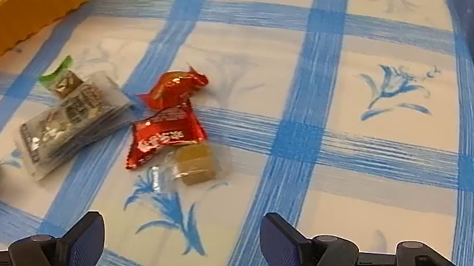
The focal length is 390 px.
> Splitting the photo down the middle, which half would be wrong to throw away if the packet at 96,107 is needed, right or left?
left
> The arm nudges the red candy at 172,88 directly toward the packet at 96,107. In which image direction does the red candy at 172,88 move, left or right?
left
